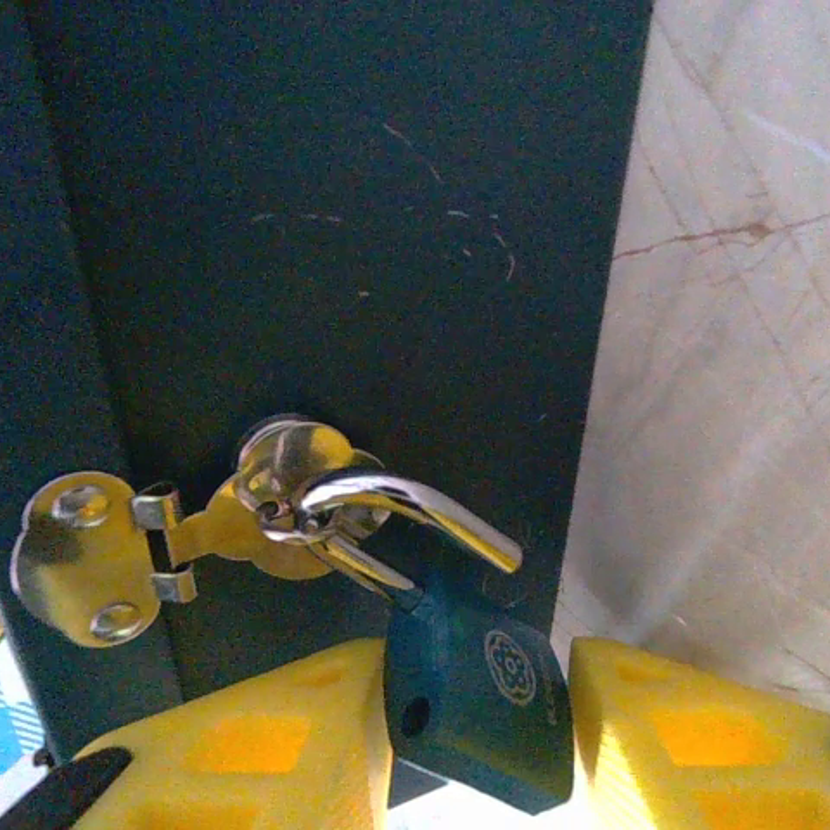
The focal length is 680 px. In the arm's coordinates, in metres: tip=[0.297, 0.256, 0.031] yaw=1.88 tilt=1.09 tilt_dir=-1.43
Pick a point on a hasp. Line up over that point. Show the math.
Hasp: pixel (184, 528)
Where the gripper would land: (610, 627)
Offset right in the image ≈ -0.003 m
Offset up in the image ≈ 0.028 m
Image right, in the arm's axes = (cos(yaw), sin(yaw)) = (cos(1.88), sin(1.88)) = (-0.304, 0.953)
Image up, in the arm's axes = (-sin(yaw), cos(yaw)) = (-0.953, -0.304)
Move = offset right · image right + offset up · image up = -0.003 · (-0.304, 0.953) + 0.028 · (-0.953, -0.304) = (-0.026, -0.011) m
Goal = tip + move = (0.297, 0.256) + (-0.026, -0.011) = (0.271, 0.245) m
Distance to move = √((-0.026)² + (-0.011)²) = 0.028 m
Already lined up (within 0.02 m)? 0.028 ≥ 0.02, so no
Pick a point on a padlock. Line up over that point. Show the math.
Padlock: pixel (474, 692)
Where the gripper would land: (610, 627)
Offset right in the image ≈ 0.012 m (measured parallel to the ground, though from here the point appears left of the landing spot)
Offset up in the image ≈ 0.008 m (measured parallel to the ground, though from here the point appears below the landing spot)
Image right, in the arm's axes = (cos(yaw), sin(yaw)) = (cos(1.88), sin(1.88)) = (-0.304, 0.953)
Image up, in the arm's axes = (-sin(yaw), cos(yaw)) = (-0.953, -0.304)
Move = offset right · image right + offset up · image up = 0.012 · (-0.304, 0.953) + 0.008 · (-0.953, -0.304) = (-0.011, 0.009) m
Goal = tip + move = (0.297, 0.256) + (-0.011, 0.009) = (0.286, 0.265) m
Distance to move = √((-0.011)² + 0.009²) = 0.014 m
Already lined up (within 0.02 m)? 0.014 < 0.02, so yes
